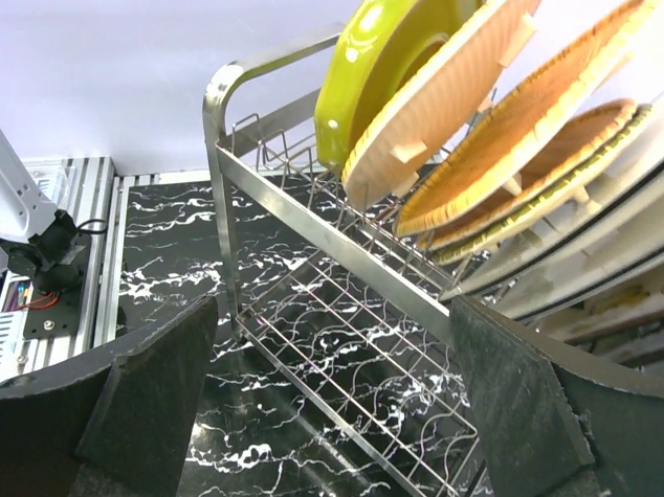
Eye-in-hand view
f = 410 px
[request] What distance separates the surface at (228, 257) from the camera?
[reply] It's about 47.0 centimetres away.
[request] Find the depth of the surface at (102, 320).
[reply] Its depth is about 62.4 centimetres.
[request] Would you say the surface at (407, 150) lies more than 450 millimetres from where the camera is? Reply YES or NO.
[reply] NO
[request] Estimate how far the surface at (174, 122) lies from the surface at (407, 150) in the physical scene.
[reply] About 69.9 centimetres.
